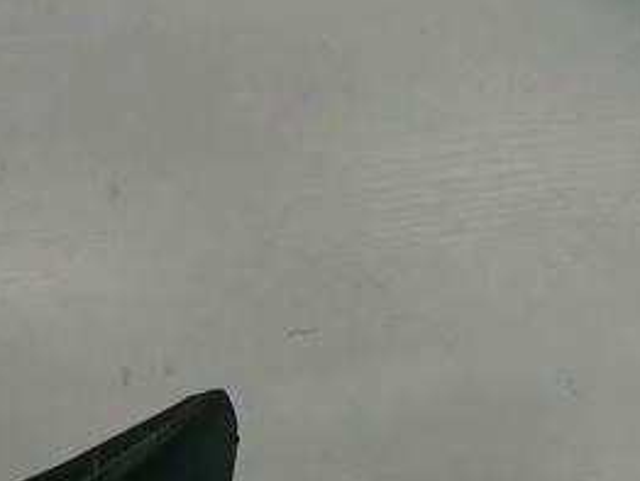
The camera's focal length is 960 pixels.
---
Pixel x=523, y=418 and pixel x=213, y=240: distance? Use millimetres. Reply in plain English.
The segment joining pixel x=523, y=418 and pixel x=213, y=240 has a length of 125 mm.
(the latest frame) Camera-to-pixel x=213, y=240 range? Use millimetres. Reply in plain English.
The distance between the camera and pixel x=213, y=240 comes out to 351 mm.
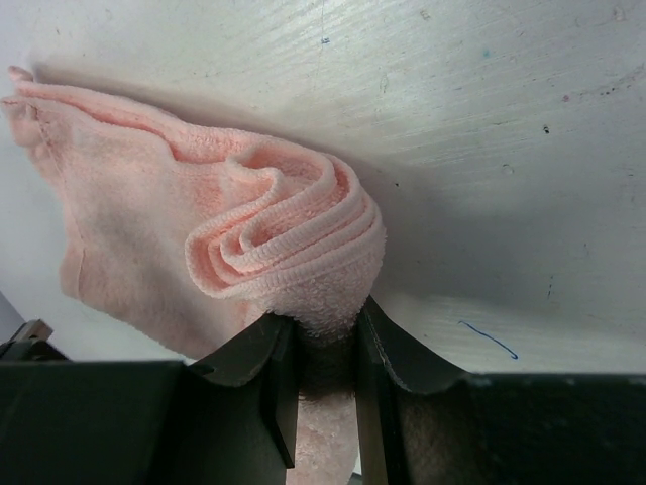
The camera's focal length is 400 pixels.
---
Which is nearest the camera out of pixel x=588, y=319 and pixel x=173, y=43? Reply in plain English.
Looking at pixel x=588, y=319 and pixel x=173, y=43, the camera sits closer to pixel x=588, y=319.
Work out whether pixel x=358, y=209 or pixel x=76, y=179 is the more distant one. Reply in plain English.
Between pixel x=358, y=209 and pixel x=76, y=179, the greater distance from the camera belongs to pixel x=76, y=179.
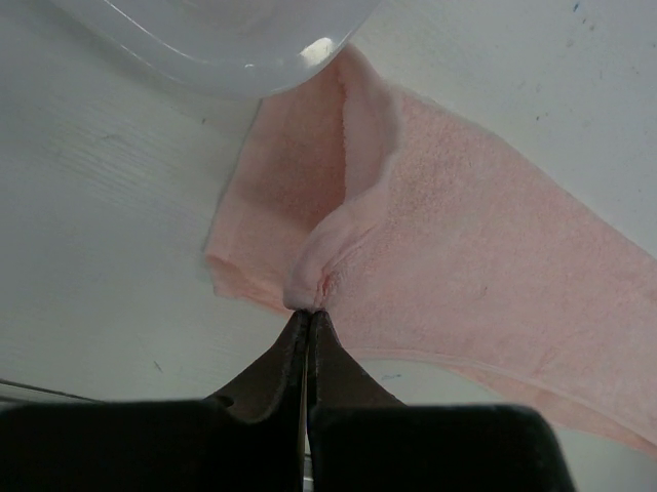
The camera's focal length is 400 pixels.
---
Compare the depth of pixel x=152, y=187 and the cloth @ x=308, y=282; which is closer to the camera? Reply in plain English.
Weighing pixel x=152, y=187 against the cloth @ x=308, y=282 for camera distance, the nearer is the cloth @ x=308, y=282.
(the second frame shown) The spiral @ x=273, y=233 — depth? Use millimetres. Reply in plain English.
The distance from the camera to the spiral @ x=273, y=233 is 116 mm.
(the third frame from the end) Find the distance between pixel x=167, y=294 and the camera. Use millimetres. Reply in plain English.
From the lens, pixel x=167, y=294 is about 352 mm away.
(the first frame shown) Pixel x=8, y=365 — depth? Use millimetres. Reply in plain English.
Pixel x=8, y=365 is at a depth of 359 mm.
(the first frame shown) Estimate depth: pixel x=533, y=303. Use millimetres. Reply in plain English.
Pixel x=533, y=303 sits 333 mm from the camera.
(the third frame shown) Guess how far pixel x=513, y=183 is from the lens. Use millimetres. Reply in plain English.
The camera sees pixel x=513, y=183 at a depth of 268 mm.
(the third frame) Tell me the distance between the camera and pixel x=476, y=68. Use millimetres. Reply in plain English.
In camera coordinates, pixel x=476, y=68 has a depth of 230 mm.
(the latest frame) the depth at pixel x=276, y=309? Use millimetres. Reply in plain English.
The distance between the camera and pixel x=276, y=309 comes out to 256 mm.
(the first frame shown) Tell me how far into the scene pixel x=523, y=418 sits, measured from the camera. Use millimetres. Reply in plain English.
Seen from the camera, pixel x=523, y=418 lies at a depth of 331 mm.
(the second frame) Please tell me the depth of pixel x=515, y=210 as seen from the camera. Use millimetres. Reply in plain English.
Measured from the camera, pixel x=515, y=210 is 115 mm away.
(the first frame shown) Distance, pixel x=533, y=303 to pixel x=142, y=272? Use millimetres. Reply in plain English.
Going straight from pixel x=533, y=303 to pixel x=142, y=272 covers 137 mm.
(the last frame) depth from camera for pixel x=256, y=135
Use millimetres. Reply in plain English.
The z-distance from the camera to pixel x=256, y=135 is 212 mm.
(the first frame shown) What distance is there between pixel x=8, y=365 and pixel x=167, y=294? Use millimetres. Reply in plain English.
Pixel x=167, y=294 lies at a distance from pixel x=8, y=365 of about 60 mm.
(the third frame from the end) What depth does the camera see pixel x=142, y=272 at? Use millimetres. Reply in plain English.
The estimated depth of pixel x=142, y=272 from the camera is 354 mm.
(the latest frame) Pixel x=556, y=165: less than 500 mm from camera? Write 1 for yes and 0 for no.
1
